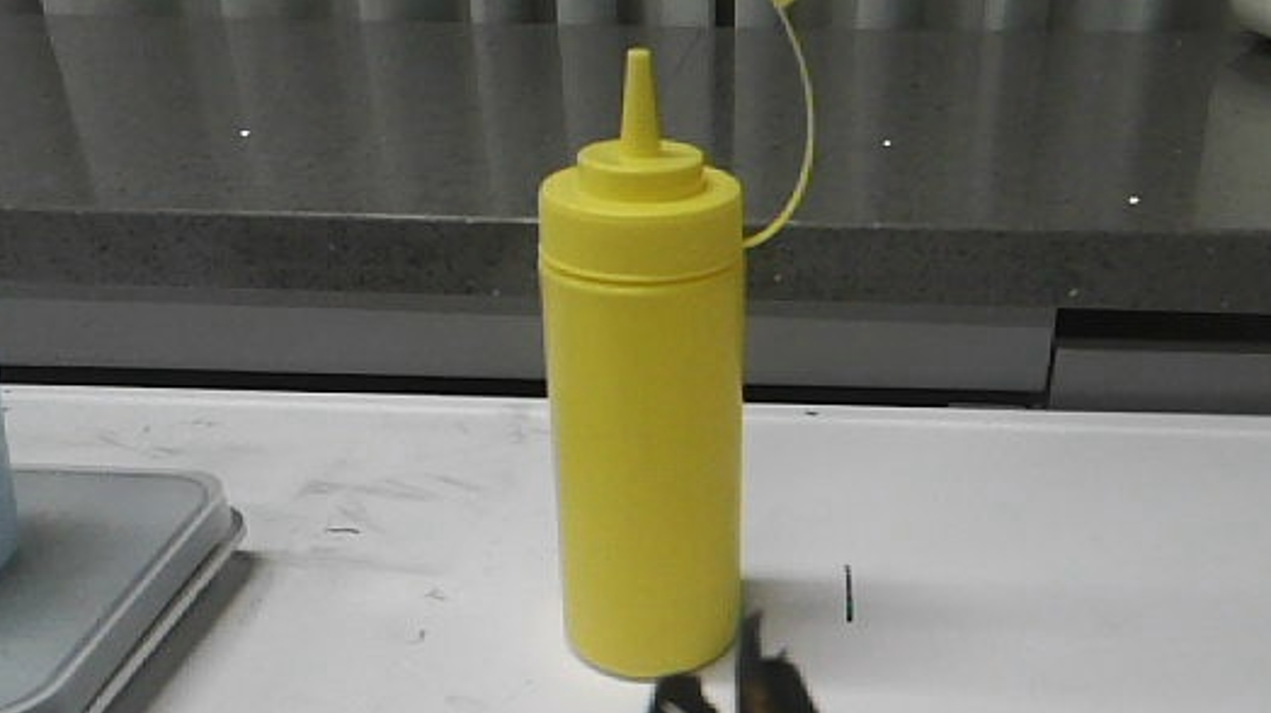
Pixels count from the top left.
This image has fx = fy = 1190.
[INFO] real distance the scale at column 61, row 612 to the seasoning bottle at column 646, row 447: 19 cm
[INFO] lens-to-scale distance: 38 cm
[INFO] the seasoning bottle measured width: 6 cm
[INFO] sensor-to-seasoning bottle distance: 36 cm
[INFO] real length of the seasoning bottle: 20 cm
